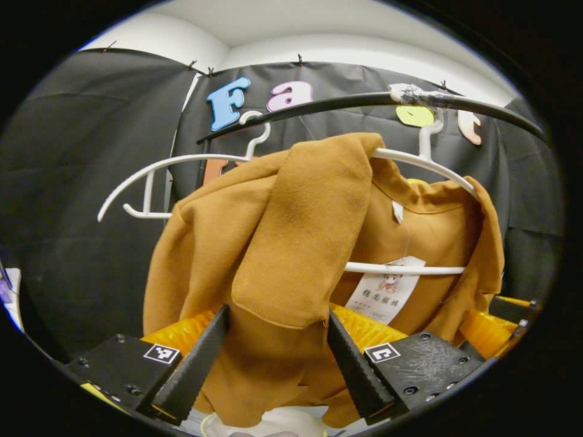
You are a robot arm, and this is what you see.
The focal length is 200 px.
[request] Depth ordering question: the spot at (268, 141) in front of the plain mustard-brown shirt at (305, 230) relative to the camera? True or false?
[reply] false
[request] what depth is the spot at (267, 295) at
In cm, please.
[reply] roughly 9.4 centimetres
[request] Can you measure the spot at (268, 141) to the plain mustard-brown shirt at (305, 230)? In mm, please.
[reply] roughly 744 millimetres
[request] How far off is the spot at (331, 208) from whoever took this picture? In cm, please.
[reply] roughly 10.4 centimetres
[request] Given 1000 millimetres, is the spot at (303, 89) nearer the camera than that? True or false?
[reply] true
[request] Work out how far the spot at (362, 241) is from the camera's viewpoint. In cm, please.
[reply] roughly 13.8 centimetres
